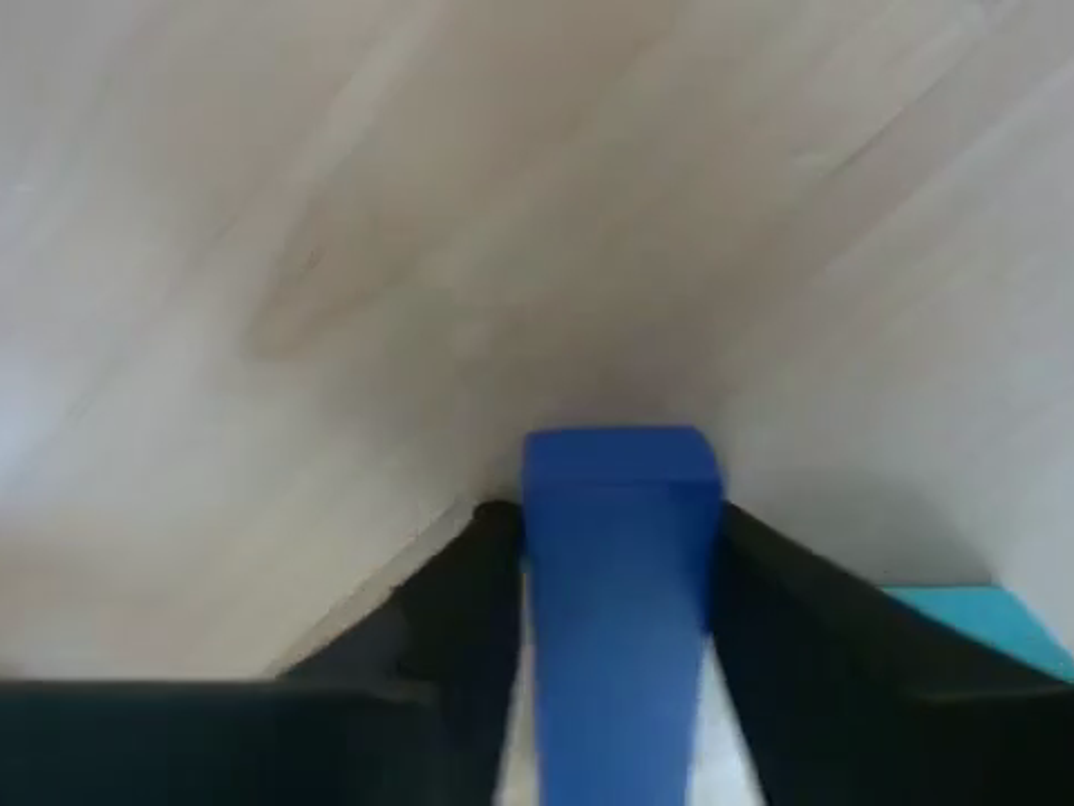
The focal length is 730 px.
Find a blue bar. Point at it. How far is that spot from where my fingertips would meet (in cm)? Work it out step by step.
Where the fingertips would meet: at (599, 536), depth ≈ 11.0 cm
Blue bar: at (620, 558), depth ≈ 9.5 cm
Forward = object depth - fingertip depth = 9.5 - 11.0 = -1.5 cm
Right of the fingertips ≈ 0.1 cm
Down from the fingertips ≈ 0.0 cm
Total distance = sqrt(forward^2 + right^2 + down^2) = sqrt((-1.5)^2 + 0.1^2 + 0.0^2) = 1.5 cm
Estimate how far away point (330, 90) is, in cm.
8.6
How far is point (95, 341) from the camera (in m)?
0.099
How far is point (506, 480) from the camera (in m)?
0.112
